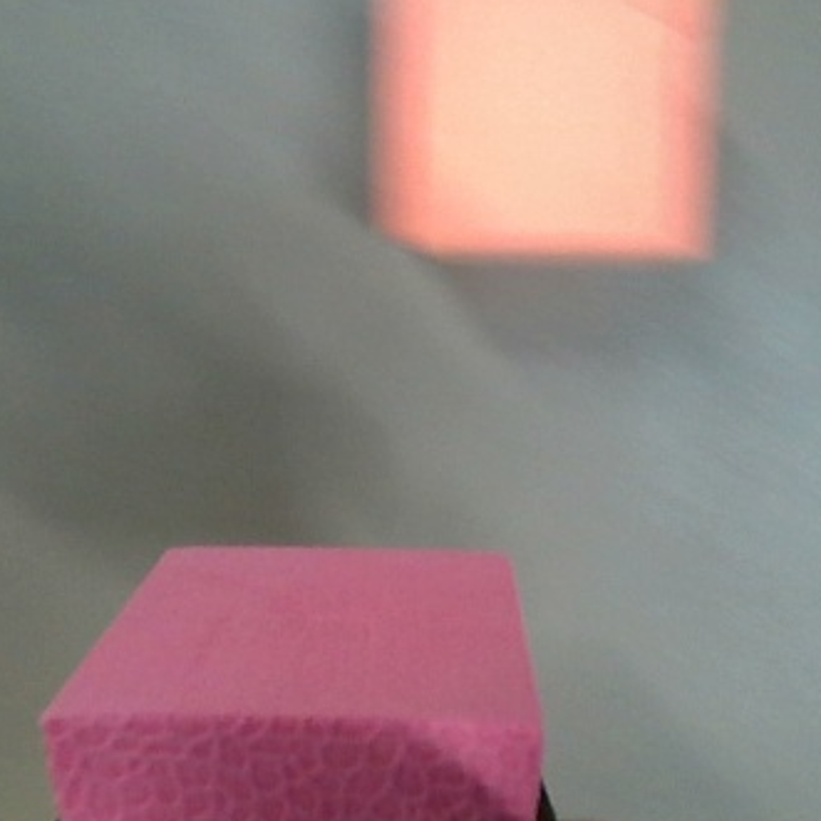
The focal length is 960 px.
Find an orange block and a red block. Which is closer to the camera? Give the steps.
Orange block: at (549, 100), depth ≈ 20.8 cm
Red block: at (296, 760), depth ≈ 11.5 cm
Depths: 11.5 < 20.8
Answer: red block
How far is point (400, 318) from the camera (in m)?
0.273
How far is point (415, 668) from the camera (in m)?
0.127
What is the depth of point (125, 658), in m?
0.130
